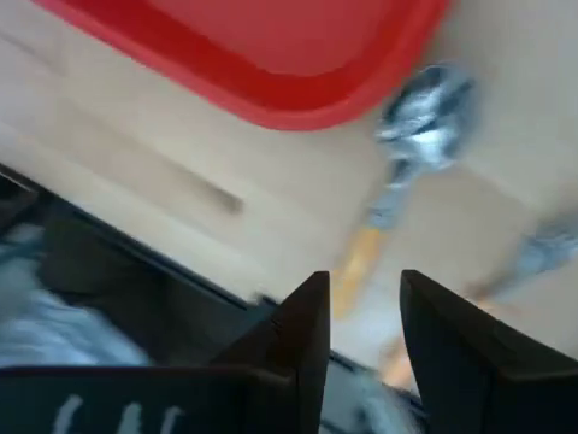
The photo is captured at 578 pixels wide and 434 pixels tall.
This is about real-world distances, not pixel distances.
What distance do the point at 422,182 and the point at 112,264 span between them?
10.18 inches

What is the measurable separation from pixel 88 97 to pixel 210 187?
0.092 metres

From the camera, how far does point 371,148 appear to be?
0.661 feet

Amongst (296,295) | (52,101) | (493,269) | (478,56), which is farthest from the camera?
(52,101)

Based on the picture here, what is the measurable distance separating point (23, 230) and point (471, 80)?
1.104 feet

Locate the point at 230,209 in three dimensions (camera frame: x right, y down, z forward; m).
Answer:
(-0.038, -0.005, 0.263)

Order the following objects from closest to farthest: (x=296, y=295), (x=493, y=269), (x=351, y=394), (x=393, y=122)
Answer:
(x=296, y=295)
(x=393, y=122)
(x=493, y=269)
(x=351, y=394)

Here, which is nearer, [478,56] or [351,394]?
[478,56]

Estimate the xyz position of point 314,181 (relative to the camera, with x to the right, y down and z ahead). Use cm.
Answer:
(1.6, -2.1, 22.6)

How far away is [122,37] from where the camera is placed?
195 mm

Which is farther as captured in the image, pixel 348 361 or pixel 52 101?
pixel 348 361

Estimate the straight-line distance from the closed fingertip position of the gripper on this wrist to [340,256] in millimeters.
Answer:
145

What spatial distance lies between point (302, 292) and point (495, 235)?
15.7cm

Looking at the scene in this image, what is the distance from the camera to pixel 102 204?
12.14 inches

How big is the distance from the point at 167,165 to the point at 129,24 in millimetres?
88

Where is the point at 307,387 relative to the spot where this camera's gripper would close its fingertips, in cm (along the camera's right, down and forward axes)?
(-1.7, 1.0, -4.1)

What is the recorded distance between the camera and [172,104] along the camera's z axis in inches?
9.16

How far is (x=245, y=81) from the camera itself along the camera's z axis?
0.194 meters

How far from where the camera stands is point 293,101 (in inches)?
7.32

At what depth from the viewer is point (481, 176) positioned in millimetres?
186

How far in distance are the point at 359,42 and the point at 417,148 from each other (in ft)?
0.187

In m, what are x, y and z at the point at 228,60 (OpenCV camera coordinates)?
(-0.030, -0.078, 0.197)

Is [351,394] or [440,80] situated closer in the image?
[440,80]

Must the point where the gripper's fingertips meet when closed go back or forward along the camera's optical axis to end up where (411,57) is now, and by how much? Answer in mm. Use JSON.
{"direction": "forward", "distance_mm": 47}

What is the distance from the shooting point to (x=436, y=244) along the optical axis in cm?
21.9

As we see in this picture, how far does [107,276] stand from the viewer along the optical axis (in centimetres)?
33.6

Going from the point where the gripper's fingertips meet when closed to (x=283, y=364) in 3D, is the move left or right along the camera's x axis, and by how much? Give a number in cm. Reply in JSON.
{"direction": "left", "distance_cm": 2.1}
